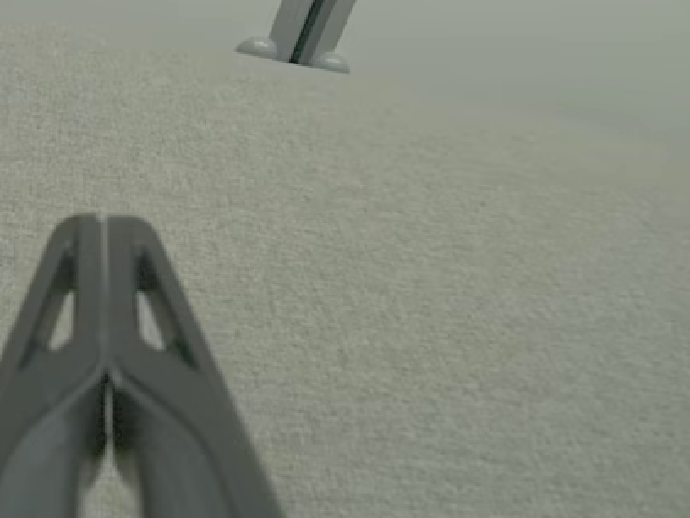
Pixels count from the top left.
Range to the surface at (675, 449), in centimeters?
About 31.2 cm.
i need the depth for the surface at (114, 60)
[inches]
That's 15.7 in.
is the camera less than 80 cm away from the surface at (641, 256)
Yes.
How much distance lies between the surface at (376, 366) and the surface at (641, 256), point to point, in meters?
The distance is about 0.180 m.
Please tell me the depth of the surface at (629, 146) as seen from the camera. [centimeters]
Estimated at 53.7 cm.
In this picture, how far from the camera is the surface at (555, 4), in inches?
Roughly 33.6 in from the viewpoint.
